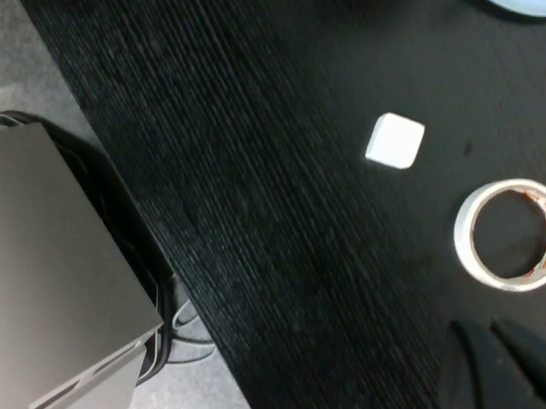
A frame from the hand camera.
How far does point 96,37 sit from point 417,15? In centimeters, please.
27.2 centimeters
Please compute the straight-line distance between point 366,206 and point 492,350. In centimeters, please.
37.9 centimeters
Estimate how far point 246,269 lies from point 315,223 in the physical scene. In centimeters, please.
7.1 centimeters
